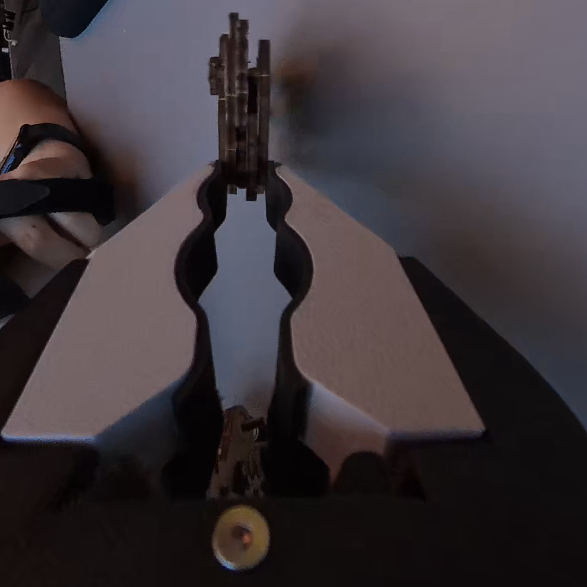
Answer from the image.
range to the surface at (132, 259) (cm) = 9.3
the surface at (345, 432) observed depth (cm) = 7.3
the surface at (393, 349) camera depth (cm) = 8.0
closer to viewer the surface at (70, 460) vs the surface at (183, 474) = surface at (70, 460)
